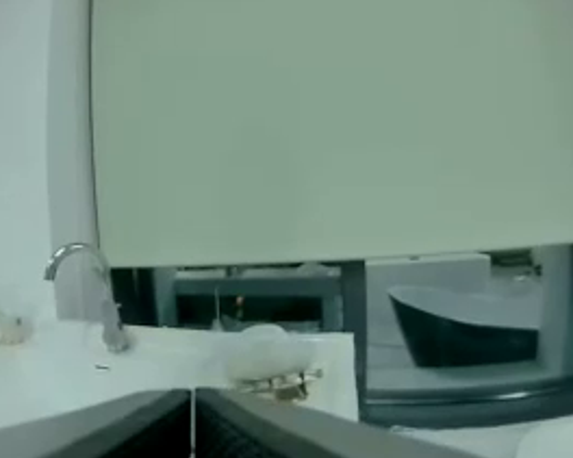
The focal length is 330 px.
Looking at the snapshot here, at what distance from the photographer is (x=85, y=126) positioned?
2.979 ft

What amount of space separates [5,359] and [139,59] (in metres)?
0.956

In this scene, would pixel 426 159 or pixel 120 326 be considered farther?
pixel 426 159

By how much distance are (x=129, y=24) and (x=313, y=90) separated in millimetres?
658

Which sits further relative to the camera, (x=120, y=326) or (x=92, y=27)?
(x=92, y=27)

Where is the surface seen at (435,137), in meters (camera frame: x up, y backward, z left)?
(0.213, -0.779, -0.363)

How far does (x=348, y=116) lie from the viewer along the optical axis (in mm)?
807

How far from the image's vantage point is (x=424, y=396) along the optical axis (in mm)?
1017

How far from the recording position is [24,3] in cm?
74.5

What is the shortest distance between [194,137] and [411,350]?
50.44 inches

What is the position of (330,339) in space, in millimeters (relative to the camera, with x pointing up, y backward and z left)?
(-215, -640, -91)

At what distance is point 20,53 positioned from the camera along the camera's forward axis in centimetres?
75.2

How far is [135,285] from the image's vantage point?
1146mm

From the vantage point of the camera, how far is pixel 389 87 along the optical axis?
788 mm

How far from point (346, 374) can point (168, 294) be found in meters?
1.090

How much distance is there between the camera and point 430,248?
0.791m

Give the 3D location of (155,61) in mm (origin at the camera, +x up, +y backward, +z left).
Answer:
(518, -874, 380)

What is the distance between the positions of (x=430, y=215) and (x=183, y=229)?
2.096 feet

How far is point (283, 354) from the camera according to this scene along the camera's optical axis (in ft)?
1.702

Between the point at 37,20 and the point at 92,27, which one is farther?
the point at 92,27

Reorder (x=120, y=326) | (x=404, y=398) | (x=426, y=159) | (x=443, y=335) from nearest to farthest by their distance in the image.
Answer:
1. (x=120, y=326)
2. (x=426, y=159)
3. (x=404, y=398)
4. (x=443, y=335)

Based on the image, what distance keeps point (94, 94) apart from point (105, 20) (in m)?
0.281

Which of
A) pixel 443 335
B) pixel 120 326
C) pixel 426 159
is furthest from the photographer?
pixel 443 335
